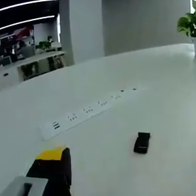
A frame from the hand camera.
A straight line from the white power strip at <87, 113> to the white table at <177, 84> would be 27.5 cm long.
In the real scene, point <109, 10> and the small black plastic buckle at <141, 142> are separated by 372.1 cm, point to point.
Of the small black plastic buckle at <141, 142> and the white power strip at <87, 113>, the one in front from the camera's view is the small black plastic buckle.
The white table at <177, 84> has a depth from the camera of 35.9 cm.
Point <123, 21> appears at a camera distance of 286.0 cm.
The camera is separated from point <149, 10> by 221.4 cm.
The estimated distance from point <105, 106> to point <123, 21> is 315.2 cm.
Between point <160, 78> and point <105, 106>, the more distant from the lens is point <160, 78>.
